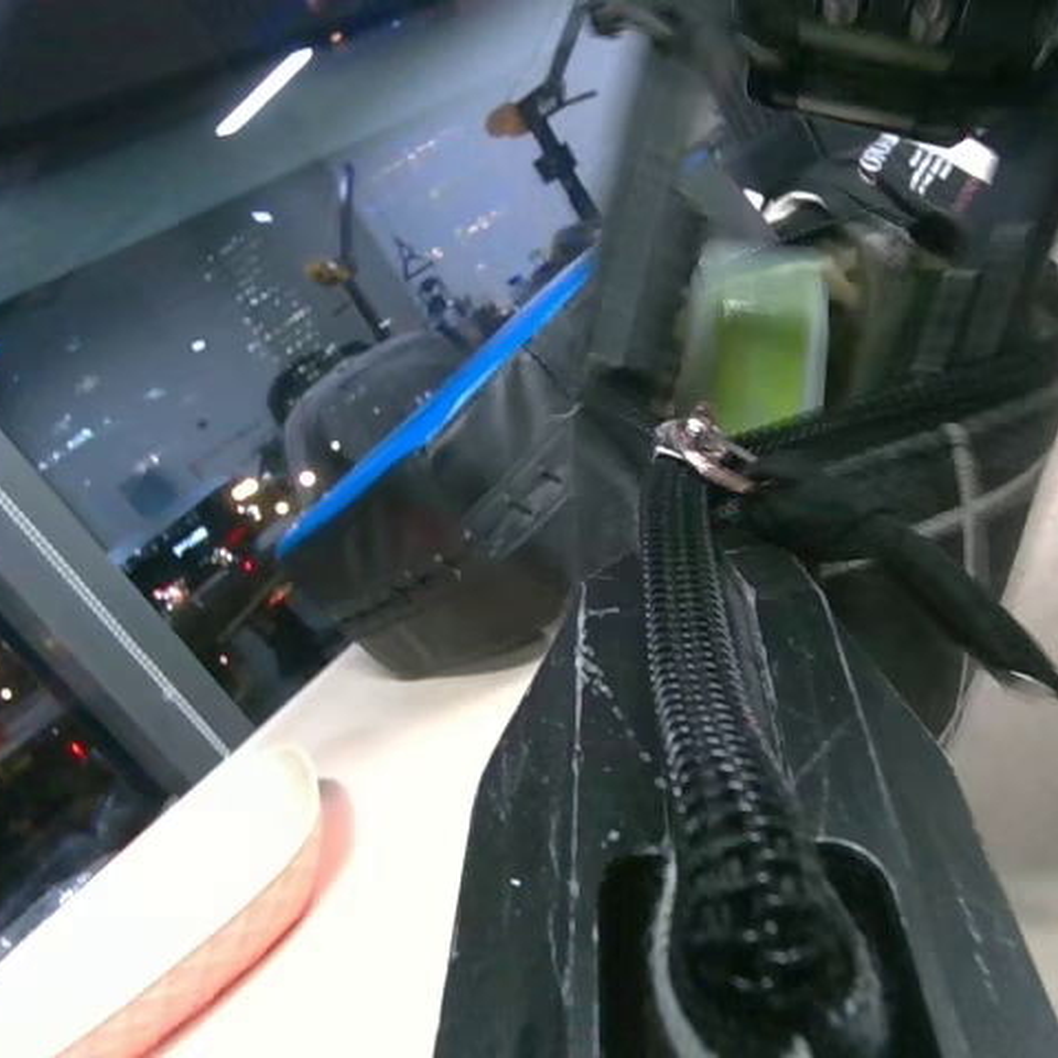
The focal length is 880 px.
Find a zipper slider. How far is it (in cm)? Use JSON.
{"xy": [693, 439], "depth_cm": 9.7}
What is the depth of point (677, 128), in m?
0.115
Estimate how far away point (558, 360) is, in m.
0.420
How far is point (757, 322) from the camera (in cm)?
12.2
